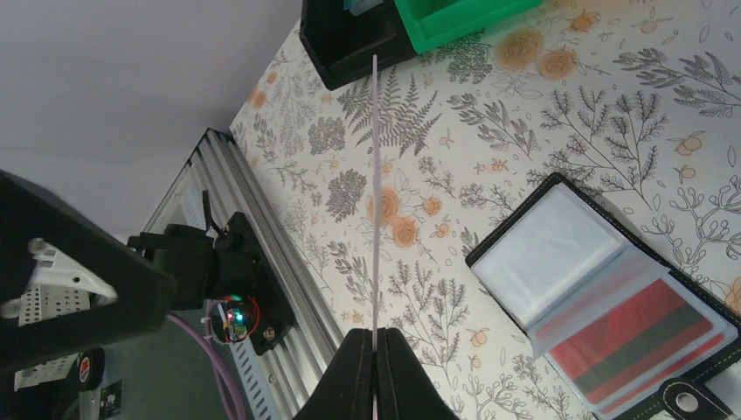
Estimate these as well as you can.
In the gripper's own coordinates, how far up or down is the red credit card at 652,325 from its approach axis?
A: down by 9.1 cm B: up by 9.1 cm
A: down by 9.1 cm
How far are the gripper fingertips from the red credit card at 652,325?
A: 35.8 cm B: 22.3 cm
B: 22.3 cm
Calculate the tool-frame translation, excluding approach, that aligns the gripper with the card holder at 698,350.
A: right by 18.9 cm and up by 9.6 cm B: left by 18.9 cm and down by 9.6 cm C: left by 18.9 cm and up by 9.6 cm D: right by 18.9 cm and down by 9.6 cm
D: right by 18.9 cm and down by 9.6 cm
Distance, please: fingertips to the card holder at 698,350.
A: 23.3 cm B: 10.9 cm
A: 23.3 cm
